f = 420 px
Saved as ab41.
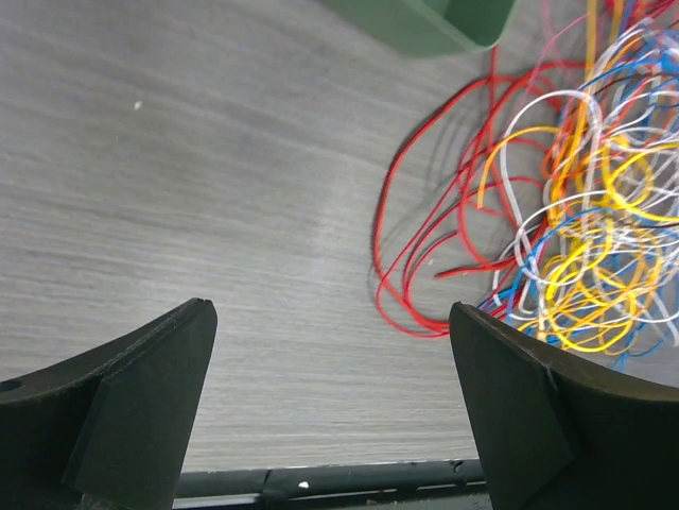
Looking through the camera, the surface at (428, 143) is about 10.4 inches away.
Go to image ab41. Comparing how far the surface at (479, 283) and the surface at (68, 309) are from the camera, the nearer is the surface at (68, 309).
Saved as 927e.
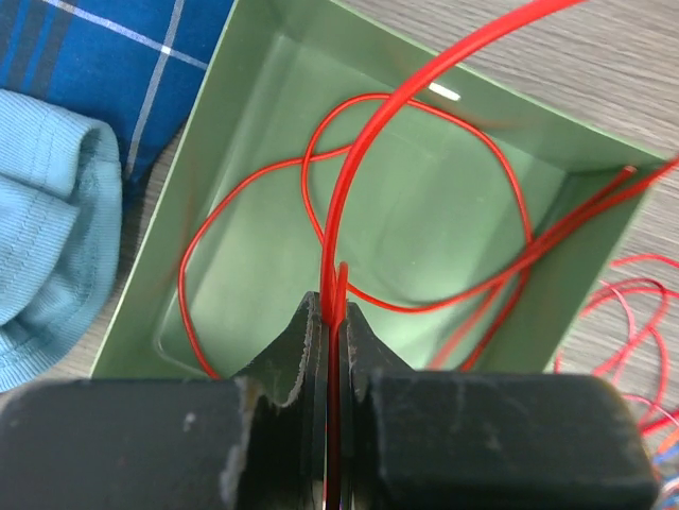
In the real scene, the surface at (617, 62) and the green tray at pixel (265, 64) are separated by 7.3 inches, point to point.
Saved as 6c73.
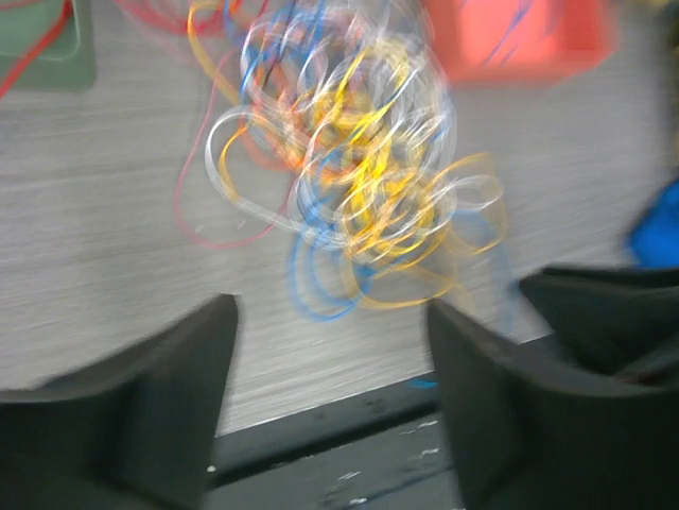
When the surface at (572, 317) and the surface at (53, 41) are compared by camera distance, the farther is the surface at (53, 41).
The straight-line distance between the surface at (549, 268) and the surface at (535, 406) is 10.5 inches.
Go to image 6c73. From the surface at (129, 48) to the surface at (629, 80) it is 22.1 inches.
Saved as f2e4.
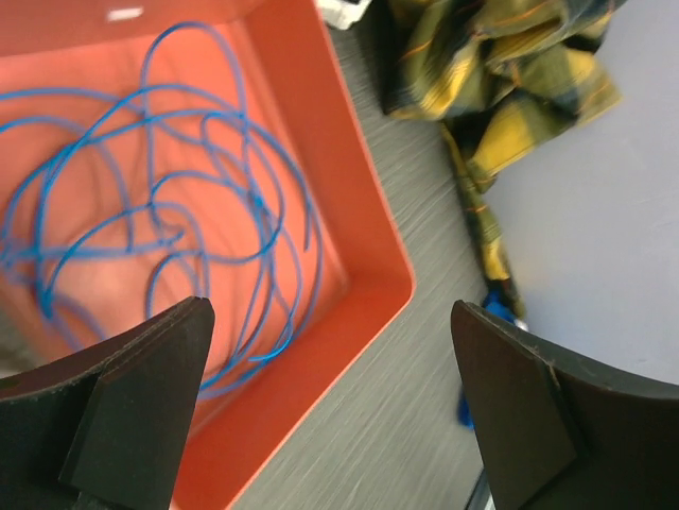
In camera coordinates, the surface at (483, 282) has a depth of 18.9 inches.
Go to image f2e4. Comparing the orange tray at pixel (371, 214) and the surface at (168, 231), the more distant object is the orange tray at pixel (371, 214).
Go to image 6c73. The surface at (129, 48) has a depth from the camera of 12.7 inches.
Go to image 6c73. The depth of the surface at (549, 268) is 12.1 inches.
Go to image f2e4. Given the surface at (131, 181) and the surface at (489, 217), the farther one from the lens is the surface at (489, 217).
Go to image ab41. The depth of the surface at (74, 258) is 8.1 inches.
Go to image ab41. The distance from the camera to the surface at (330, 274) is 10.5 inches.
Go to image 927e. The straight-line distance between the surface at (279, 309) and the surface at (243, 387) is 8.1 inches.
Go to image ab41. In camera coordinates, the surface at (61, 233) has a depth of 7.9 inches.
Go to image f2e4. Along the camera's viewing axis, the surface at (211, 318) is 5.8 inches out.
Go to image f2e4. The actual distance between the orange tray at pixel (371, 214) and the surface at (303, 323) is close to 3.3 inches.
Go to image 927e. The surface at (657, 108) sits 8.7 inches from the camera.
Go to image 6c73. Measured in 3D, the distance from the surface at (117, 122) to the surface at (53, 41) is 2.7 inches.
